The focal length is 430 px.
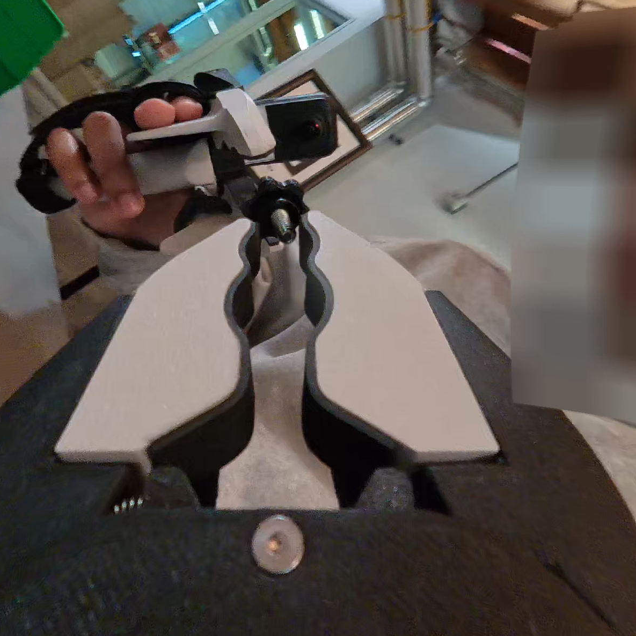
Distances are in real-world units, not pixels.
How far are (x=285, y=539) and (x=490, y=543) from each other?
0.024 metres

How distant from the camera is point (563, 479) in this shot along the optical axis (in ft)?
0.221

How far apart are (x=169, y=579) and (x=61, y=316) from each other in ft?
0.885

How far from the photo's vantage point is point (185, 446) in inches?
2.70

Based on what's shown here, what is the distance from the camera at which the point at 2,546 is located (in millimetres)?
56

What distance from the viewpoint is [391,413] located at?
0.074 m

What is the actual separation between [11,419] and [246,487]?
288 mm

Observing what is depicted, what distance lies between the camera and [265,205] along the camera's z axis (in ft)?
0.457

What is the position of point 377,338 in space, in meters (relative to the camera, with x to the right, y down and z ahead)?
(0.011, 0.003, 0.086)

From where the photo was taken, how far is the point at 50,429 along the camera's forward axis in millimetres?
68

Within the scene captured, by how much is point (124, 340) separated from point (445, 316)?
64mm

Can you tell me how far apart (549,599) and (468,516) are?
0.012 m

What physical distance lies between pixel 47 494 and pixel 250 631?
3.3cm

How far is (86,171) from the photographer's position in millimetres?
213

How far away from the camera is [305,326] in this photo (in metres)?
0.434

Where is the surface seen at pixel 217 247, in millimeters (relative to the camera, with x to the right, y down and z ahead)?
(-26, -19, 106)

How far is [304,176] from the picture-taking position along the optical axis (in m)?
0.924

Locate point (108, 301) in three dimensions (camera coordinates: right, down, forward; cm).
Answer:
(-17.4, -1.7, 34.5)
